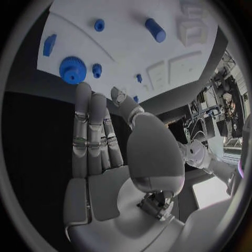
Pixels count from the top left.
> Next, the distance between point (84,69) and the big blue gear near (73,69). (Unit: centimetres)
2.3
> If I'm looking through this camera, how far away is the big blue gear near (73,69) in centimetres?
9.7
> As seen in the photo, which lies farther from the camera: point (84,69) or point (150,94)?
point (150,94)
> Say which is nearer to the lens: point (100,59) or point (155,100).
point (100,59)
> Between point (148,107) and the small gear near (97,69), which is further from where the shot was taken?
point (148,107)
